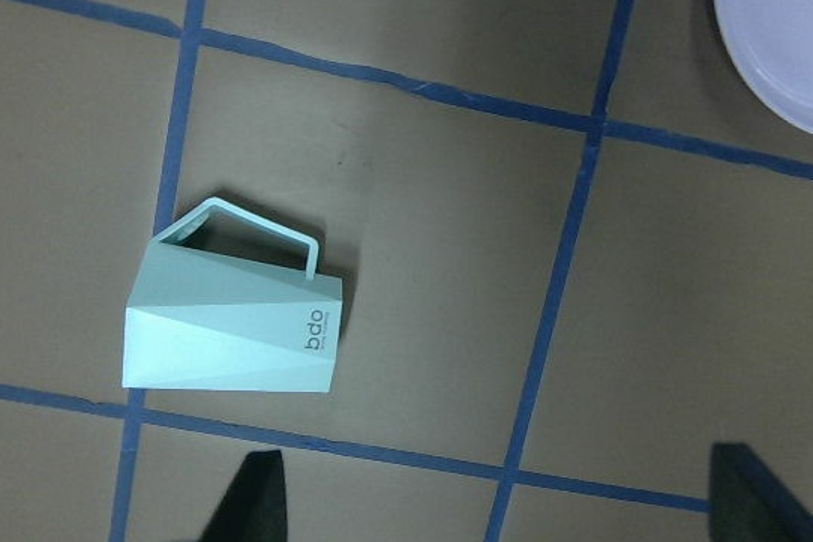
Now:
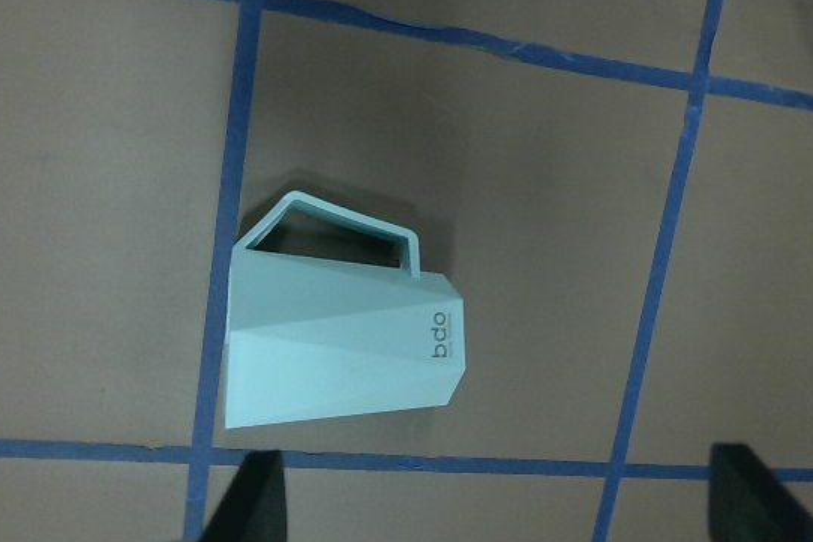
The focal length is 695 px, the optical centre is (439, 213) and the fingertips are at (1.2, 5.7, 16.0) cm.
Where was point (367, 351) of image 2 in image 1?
[246, 337]
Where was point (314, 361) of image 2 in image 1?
[199, 340]
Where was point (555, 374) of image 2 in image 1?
[452, 380]
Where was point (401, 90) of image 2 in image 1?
[317, 118]
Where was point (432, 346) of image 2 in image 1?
[306, 338]
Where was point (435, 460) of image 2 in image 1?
[338, 444]
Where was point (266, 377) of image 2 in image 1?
[157, 349]
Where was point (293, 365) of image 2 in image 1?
[180, 342]
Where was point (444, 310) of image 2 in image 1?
[323, 308]
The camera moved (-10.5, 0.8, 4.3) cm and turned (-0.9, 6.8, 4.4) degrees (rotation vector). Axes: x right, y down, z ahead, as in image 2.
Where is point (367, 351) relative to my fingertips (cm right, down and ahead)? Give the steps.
Same point in image 1: (246, 337)
Lens distortion: small
With the camera's turn undone = (246, 337) rotated by (0.9, -6.8, -4.4) degrees = (165, 349)
Shift in x = 165 - 367 = -202 px
Pixels from centre = 165 - 439 = -274 px
Depth = (focal length * move right - pixels from centre * move ahead) / shift = (695 * (-10.5) - (-274) * 4.3) / (-202) = (-7297.5 - (-1178.2)) / (-202) = -6119.3 / (-202) = 30.3 cm
Right of the camera = (x - centre x) * depth / focal length = (367 - 439) * 30.3 / 695 = -3.1 cm
Down from the camera = (y - centre y) * depth / focal length = (351 - 213) * 30.3 / 695 = 6.0 cm
From the fingertips = (right, down, depth) - fingertips = (-3.1, 6.0, 30.3) - (1.2, 5.7, 16.0) = (-4.3, 0.3, 14.3) cm
Would closing now pinch that exact spot? no
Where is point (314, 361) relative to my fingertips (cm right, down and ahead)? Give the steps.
Same point in image 1: (199, 340)
Lens distortion: small
With the camera's turn undone = (199, 340) rotated by (0.9, -6.8, -4.4) degrees = (114, 357)
Shift in x = 114 - 314 = -200 px
Pixels from centre = 114 - 439 = -325 px
Depth = (focal length * move right - pixels from centre * move ahead) / shift = (695 * (-10.5) - (-325) * 4.3) / (-200) = (-7297.5 - (-1397.5)) / (-200) = -5900 / (-200) = 29.5 cm
Right of the camera = (x - centre x) * depth / focal length = (314 - 439) * 29.5 / 695 = -5.3 cm
Down from the camera = (y - centre y) * depth / focal length = (361 - 213) * 29.5 / 695 = 6.3 cm
From the fingertips = (right, down, depth) - fingertips = (-5.3, 6.3, 29.5) - (1.2, 5.7, 16.0) = (-6.5, 0.6, 13.5) cm
Would closing now pinch that exact spot? no
